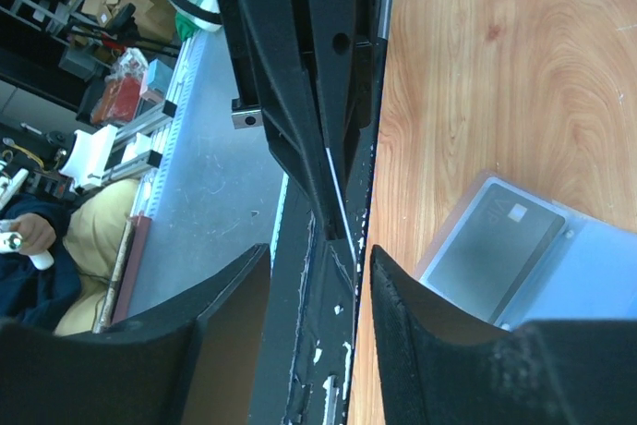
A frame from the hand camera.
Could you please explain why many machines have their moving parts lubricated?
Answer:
Lubrication reduces friction and wear between parts that move against each other.
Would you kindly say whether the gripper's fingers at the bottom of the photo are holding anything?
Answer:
No, the dark fingers are apart and do not appear to be holding anything.
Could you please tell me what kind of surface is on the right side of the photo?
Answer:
A light wood-grain surface
For alignment with the dark card at (494, 249), would you move the gripper left or right?
Answer:
right
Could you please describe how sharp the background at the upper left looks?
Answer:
The background at the upper left looks somewhat soft and cluttered, without much fine detail.
How deep is the dark card at (494, 249) relative to the fingertips, in the gripper's pointing direction? Measure in cm. No need to be exact. Write numbers in words.
Answer:
seven centimetres
